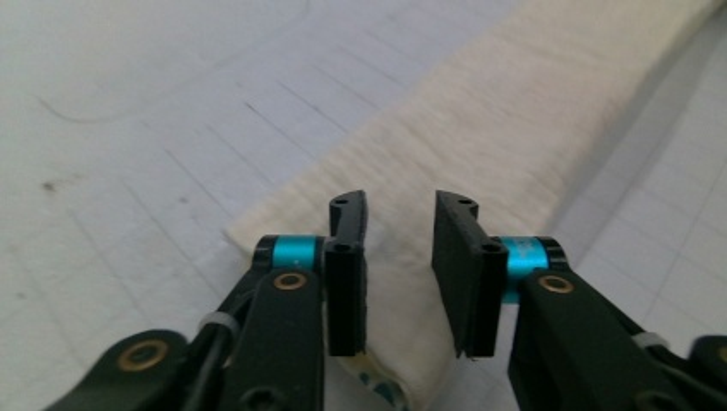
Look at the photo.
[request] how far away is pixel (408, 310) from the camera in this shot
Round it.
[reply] Looks like 9 centimetres.
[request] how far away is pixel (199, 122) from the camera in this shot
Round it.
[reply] Looks like 16 centimetres.
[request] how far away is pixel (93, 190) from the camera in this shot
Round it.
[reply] Looks like 14 centimetres.
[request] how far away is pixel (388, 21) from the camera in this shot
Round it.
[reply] Looks like 21 centimetres.
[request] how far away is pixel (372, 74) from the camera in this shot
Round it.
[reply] Looks like 18 centimetres.
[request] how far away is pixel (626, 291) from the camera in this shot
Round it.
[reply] Looks like 12 centimetres.
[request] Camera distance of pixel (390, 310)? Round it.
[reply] 9 centimetres or so.
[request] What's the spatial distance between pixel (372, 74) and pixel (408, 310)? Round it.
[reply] About 13 centimetres, straight-line.
